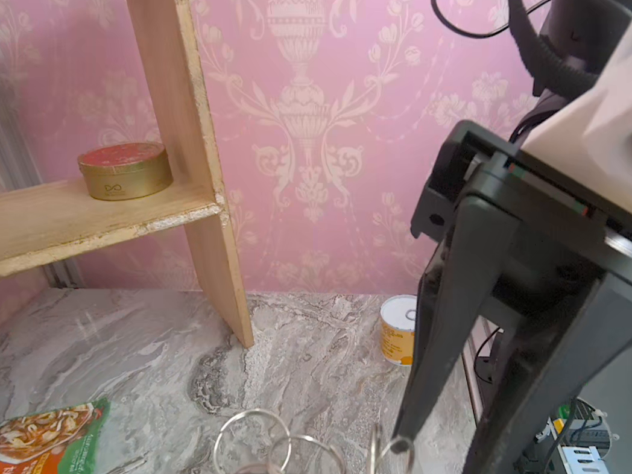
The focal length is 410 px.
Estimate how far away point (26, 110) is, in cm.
63.3
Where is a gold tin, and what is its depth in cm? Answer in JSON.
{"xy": [128, 169], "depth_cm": 47.8}
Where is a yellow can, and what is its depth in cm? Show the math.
Position in the image: (397, 312)
Opposite edges: (395, 363), (399, 295)
Size in the image = sqrt((399 - 395)^2 + (363 - 295)^2) = 68 px
Real size: about 9.1 cm
Distance = focal length * real size / size in the image = 410 * 9.1 / 68 = 54.9 cm
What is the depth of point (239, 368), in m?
0.567
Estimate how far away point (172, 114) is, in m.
0.500
